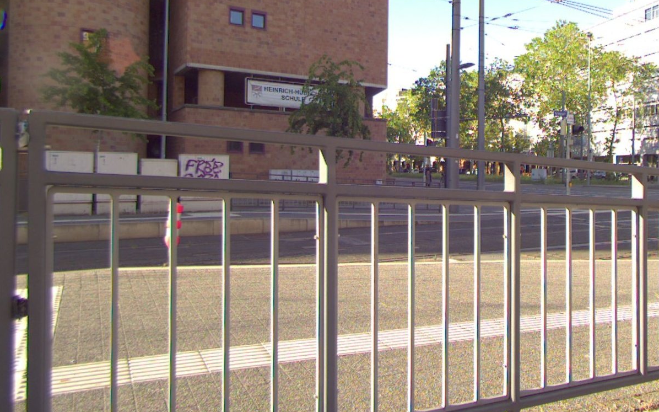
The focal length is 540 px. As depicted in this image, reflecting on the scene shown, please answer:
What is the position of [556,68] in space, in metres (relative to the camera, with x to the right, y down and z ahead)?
(28.73, -16.72, 64.66)

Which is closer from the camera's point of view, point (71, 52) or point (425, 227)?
point (425, 227)

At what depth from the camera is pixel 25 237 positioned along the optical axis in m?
10.2

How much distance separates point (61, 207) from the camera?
12.8m

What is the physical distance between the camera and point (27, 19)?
1047 inches

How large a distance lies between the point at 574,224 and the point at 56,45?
24.3m

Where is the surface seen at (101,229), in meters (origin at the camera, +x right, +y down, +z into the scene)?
(-4.07, 0.39, 10.62)

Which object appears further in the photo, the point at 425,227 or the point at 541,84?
the point at 541,84

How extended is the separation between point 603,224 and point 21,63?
2607cm

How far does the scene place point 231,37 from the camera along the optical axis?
97.3ft

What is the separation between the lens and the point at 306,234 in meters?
11.1

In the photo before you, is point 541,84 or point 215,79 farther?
point 541,84

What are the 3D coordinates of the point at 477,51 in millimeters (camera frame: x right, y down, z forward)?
(8347, -8357, 29345)

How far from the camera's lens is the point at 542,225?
40.8 feet

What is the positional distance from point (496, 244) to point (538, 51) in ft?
218

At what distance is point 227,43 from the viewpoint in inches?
1166

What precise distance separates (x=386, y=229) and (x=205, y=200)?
191 inches

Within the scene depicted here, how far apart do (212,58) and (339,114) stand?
26.1ft

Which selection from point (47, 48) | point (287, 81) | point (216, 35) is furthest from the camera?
point (287, 81)

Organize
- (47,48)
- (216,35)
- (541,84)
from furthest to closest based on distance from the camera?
(541,84), (216,35), (47,48)

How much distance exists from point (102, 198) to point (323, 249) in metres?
6.57

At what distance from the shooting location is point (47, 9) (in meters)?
26.4

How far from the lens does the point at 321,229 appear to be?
1184 cm
